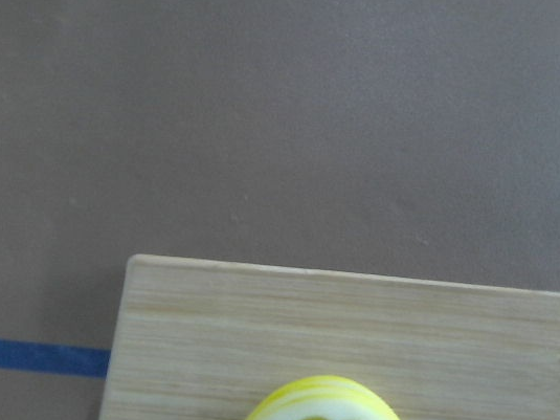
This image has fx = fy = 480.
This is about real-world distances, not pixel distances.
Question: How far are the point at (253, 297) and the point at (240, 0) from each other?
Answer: 13.7 cm

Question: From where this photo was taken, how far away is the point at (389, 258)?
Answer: 19.2 cm

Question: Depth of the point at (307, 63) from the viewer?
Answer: 21.2 cm

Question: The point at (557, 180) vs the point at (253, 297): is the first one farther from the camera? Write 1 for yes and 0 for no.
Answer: 1

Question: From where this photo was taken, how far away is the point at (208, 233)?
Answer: 19.4 cm

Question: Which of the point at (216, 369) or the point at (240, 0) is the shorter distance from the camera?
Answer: the point at (216, 369)

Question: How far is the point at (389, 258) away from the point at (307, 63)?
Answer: 9.2 cm

